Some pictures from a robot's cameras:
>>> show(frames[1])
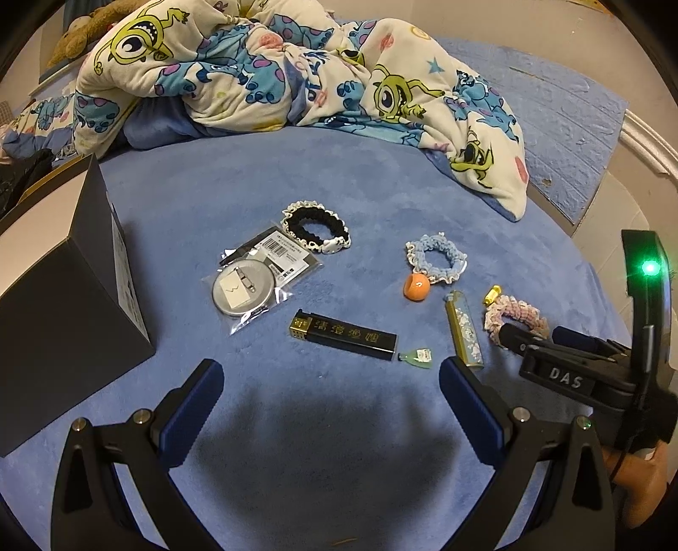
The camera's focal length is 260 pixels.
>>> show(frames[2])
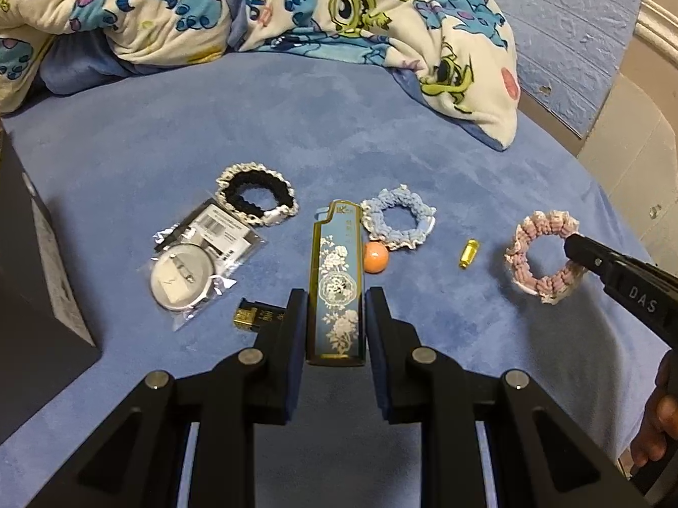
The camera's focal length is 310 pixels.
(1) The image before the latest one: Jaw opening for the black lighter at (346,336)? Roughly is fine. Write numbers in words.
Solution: two centimetres
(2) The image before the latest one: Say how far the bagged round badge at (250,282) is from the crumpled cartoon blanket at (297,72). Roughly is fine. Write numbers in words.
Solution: fifty-four centimetres
